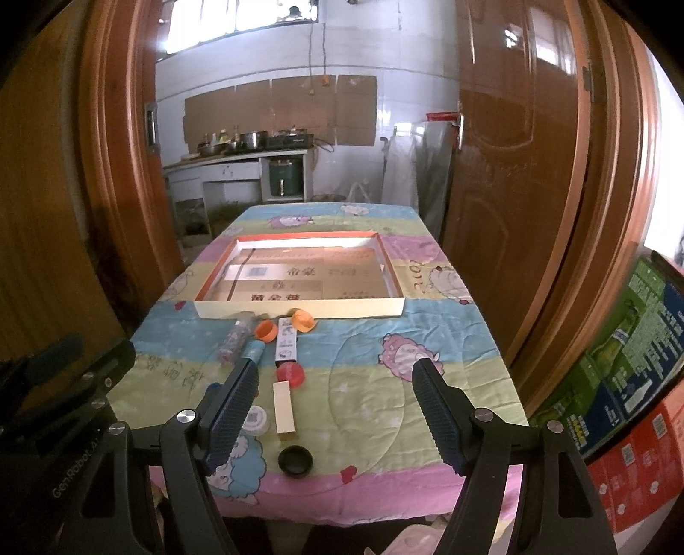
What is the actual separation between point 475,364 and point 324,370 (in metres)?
0.188

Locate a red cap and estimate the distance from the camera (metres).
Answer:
[290, 375], 0.271 metres

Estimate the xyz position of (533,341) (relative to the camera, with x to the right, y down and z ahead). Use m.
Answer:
(0.526, 0.131, 0.557)

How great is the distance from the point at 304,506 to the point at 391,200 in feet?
5.451

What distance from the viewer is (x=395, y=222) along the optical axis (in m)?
0.678

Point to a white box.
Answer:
(286,341)

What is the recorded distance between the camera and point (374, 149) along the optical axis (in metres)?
2.028

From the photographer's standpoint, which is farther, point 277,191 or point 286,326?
point 277,191

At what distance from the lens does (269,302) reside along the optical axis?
34.3cm

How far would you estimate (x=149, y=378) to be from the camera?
0.259 metres

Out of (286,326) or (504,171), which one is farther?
(504,171)

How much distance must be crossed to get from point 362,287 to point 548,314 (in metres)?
0.496

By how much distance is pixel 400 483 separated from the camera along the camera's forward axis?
0.182 m

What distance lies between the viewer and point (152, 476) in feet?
0.535

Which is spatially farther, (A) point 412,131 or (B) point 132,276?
(A) point 412,131

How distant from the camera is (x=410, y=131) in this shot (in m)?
1.910

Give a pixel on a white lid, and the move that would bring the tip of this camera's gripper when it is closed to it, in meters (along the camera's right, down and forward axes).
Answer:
(256,420), offset (-0.079, 0.087, 0.096)

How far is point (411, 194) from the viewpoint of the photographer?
60.36 inches

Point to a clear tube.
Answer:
[234,339]

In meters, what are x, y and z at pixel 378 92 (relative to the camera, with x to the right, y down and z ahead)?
(0.348, -1.680, 1.735)

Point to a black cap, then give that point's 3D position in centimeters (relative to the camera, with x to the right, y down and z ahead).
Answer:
(295, 460), at (-3.7, 15.0, 19.9)

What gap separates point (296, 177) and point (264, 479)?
1942mm

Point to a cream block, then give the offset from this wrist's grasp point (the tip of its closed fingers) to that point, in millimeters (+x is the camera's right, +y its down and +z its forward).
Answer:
[284,408], offset (-51, 74, 101)
